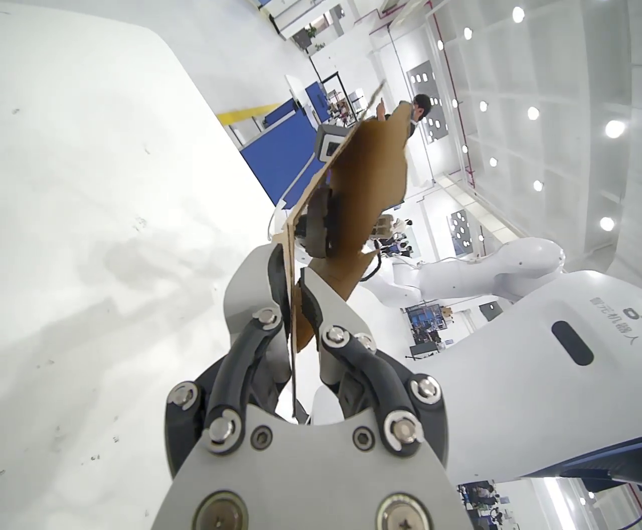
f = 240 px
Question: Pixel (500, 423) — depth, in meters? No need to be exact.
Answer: 0.32

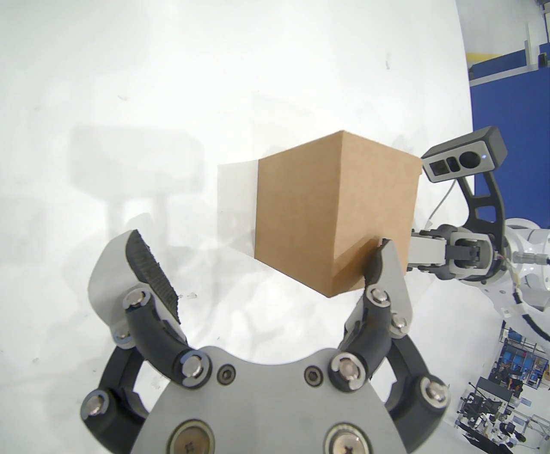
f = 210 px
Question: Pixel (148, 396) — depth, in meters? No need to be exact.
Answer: 0.14

